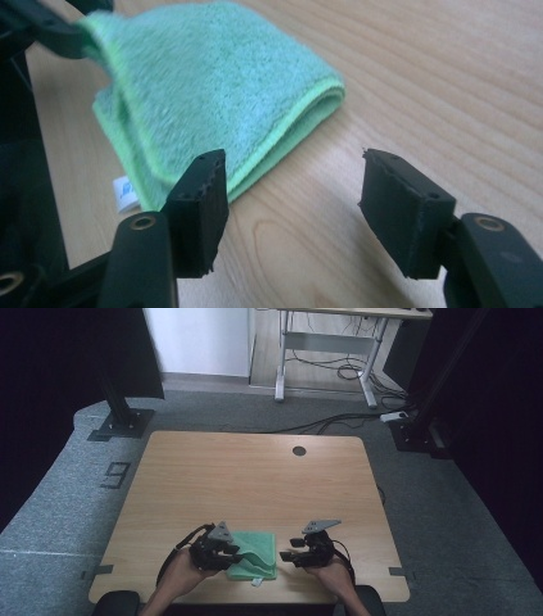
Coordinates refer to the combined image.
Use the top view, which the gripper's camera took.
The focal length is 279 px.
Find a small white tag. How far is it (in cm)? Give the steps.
Location: (126, 192)
Endpoints: (123, 175), (128, 210)
Size in the image = sqrt((128 - 123)^2 + (210 - 175)^2) = 35 px
True size: about 2.2 cm
Distance = focal length * true size / size in the image = 279 * 2.2 / 35 = 17.5 cm
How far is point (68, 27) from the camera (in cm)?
12.7
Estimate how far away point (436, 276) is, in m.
0.07
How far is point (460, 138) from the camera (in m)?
0.13
